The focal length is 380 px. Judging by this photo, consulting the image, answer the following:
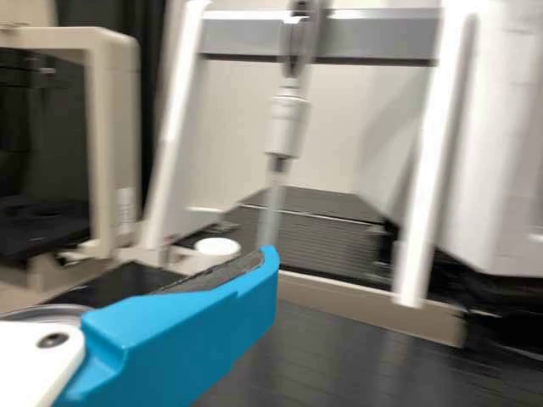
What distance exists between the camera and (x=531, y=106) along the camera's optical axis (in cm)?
30.0

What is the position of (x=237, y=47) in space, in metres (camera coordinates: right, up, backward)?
(-0.037, 0.174, -0.427)

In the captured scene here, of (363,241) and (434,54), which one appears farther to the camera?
(363,241)

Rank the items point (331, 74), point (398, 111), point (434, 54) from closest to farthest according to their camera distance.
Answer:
1. point (434, 54)
2. point (398, 111)
3. point (331, 74)

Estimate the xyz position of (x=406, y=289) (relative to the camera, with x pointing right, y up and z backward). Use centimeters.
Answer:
(12.5, -8.0, -35.5)

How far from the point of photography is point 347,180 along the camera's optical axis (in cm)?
110.2

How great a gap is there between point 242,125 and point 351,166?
35.6 centimetres

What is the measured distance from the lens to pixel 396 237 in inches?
23.77

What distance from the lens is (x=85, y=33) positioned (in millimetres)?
390

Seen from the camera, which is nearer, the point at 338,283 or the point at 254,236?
the point at 338,283

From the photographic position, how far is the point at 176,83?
44.2cm

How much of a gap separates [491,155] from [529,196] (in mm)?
45

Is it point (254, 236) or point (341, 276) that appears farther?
point (254, 236)

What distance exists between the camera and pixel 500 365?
29.7 centimetres

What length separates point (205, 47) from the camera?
441 millimetres

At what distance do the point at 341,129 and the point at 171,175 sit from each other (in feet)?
2.443

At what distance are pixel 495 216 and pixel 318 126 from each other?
2.691ft

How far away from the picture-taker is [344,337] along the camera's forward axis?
0.315 metres

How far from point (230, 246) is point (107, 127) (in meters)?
0.174

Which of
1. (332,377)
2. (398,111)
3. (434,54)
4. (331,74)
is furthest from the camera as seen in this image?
(331,74)

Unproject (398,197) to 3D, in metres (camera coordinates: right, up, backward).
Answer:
(0.153, 0.006, -0.462)

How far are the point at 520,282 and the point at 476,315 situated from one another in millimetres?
48

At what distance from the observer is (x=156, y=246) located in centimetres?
44.2
